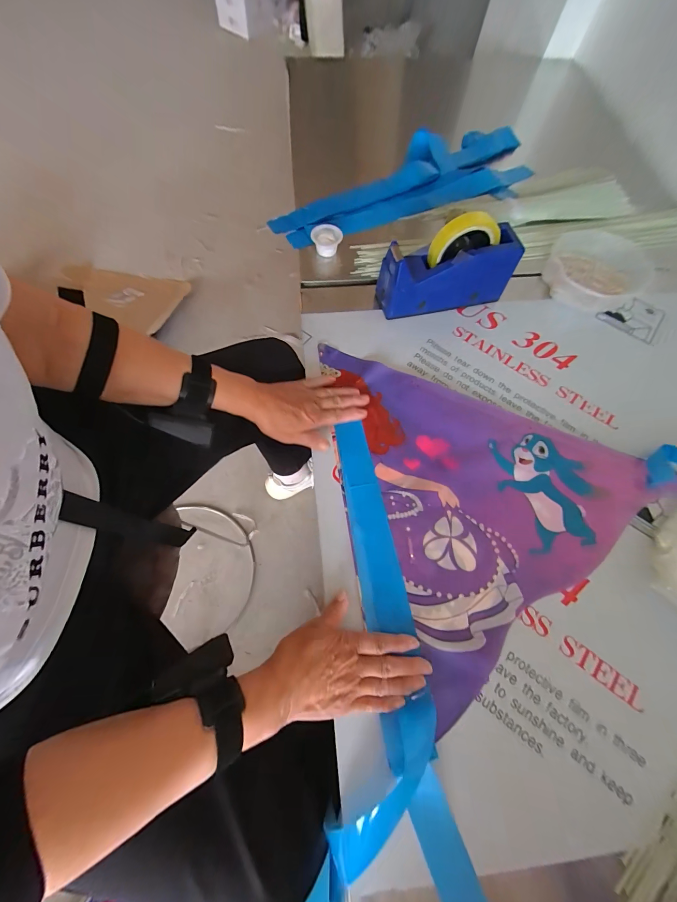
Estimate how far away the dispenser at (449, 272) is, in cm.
49.9
